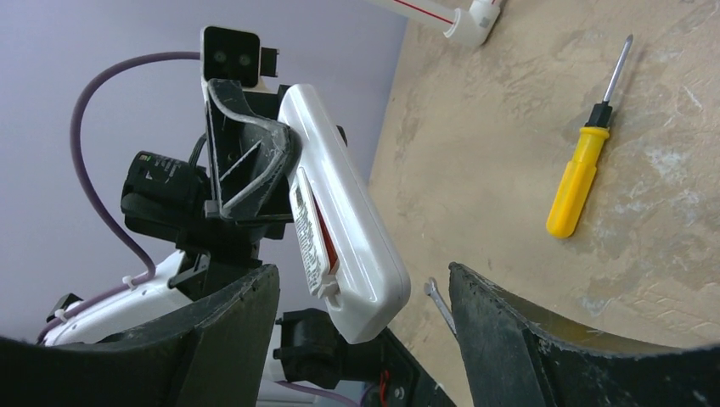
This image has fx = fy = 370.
1. How much farther forward along the gripper's axis is the screwdriver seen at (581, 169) than the fingertips? (Unit: inches) No need to be exact.
5
2. What forward advance puts the fingertips level with the wrench? (Unit: inches) No need to be exact.
6
3. In this picture, the screwdriver is left of the gripper or right?
right
4. Looking at the image, how far left or right of the fingertips is the wrench? (Unit: inches) No need to be exact.
right by 3
